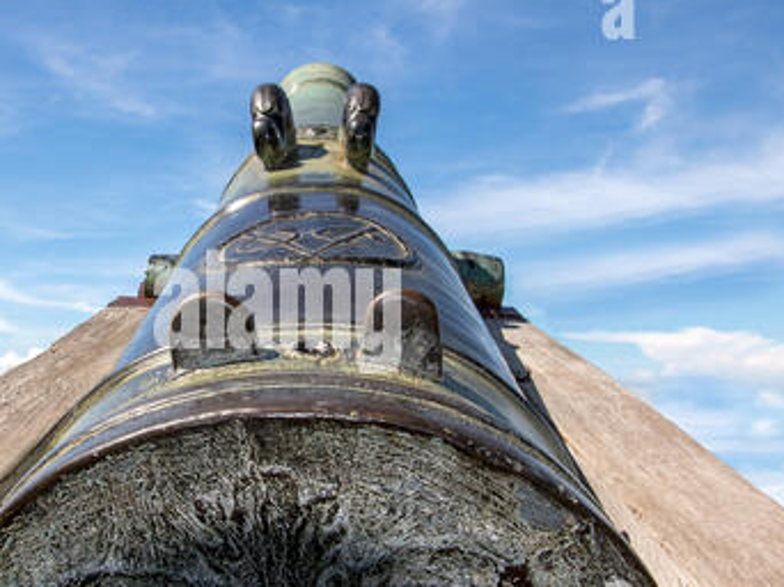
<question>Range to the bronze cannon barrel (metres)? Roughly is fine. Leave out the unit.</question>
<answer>0.69</answer>
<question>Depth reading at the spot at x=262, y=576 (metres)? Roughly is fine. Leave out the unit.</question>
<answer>0.70</answer>
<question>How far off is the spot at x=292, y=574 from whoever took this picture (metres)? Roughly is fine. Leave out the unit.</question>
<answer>0.70</answer>
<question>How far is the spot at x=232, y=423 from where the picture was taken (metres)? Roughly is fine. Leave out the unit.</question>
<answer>0.68</answer>
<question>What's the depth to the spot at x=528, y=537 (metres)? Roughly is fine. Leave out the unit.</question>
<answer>0.68</answer>
